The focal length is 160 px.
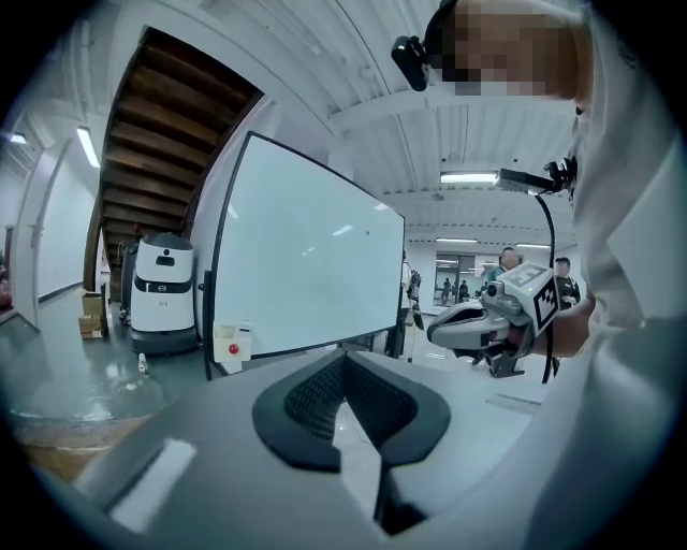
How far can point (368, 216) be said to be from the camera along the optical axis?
95.2 centimetres

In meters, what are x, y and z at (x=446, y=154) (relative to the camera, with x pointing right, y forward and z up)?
(1.356, 1.639, 1.568)

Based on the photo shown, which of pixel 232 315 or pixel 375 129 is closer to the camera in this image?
pixel 232 315

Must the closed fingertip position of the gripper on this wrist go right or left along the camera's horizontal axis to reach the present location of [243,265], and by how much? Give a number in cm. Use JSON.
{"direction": "left", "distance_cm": 36.2}

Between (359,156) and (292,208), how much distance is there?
6.444 ft

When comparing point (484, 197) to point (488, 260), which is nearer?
point (484, 197)

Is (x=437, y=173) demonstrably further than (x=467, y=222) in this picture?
No

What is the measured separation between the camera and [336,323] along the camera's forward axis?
81.1cm

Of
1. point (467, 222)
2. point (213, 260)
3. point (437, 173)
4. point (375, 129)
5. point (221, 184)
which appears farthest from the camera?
point (467, 222)

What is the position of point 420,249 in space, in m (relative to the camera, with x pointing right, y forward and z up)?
(2.159, 4.258, 0.653)

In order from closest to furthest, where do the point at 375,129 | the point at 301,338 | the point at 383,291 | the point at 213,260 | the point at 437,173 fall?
1. the point at 213,260
2. the point at 301,338
3. the point at 383,291
4. the point at 375,129
5. the point at 437,173

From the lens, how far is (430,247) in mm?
4130

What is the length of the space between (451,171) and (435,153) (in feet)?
0.984

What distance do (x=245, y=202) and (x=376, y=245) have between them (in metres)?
0.759

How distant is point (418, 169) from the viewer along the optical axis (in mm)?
2091

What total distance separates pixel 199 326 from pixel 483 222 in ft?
18.658

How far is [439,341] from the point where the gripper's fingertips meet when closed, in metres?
0.145

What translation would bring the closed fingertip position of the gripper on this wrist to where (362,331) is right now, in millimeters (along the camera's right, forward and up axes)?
(109, 837, -301)

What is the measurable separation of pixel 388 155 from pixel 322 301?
224.8 cm

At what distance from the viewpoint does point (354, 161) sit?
194.2cm

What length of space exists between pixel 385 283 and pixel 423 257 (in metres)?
3.695

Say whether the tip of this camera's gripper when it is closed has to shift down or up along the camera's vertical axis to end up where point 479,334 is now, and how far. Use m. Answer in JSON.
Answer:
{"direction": "down", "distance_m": 0.023}

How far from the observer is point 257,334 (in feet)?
1.827

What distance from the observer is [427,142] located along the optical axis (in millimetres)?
1540

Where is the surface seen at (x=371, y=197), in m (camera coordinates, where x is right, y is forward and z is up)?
(0.184, 0.967, 0.483)

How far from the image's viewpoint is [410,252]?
435.9cm

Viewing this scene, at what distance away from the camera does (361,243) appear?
914 mm
